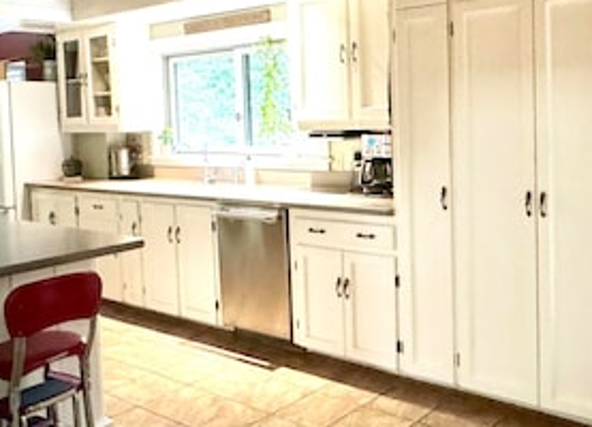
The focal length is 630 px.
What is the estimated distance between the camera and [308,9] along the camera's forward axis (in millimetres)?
3782

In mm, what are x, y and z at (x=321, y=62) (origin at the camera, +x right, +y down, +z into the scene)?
(165, -930, 3797)

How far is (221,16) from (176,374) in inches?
99.3

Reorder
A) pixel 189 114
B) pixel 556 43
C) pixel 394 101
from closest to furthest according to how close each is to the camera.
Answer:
pixel 556 43 → pixel 394 101 → pixel 189 114

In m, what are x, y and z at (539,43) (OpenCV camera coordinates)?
(1.04, -0.72, 2.49)

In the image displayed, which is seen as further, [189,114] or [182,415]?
[189,114]

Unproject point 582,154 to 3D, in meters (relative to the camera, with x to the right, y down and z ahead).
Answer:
(1.19, -0.24, 2.47)

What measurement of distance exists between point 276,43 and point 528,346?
107 inches

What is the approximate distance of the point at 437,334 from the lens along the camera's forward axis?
124 inches

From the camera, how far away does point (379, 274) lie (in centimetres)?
334

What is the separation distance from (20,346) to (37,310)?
119 millimetres

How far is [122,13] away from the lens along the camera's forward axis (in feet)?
15.7

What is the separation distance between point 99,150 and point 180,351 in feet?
7.49

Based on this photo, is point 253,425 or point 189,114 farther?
point 189,114

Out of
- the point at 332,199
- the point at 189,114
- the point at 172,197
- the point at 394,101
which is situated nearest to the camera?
the point at 394,101

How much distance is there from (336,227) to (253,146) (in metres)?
1.55

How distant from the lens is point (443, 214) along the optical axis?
2996 mm

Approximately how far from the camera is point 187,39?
5021 millimetres

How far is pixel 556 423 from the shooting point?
2.83 metres

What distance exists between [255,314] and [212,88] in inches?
77.0

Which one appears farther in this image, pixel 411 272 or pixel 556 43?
pixel 411 272

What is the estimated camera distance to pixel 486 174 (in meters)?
2.79

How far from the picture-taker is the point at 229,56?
4.88 m
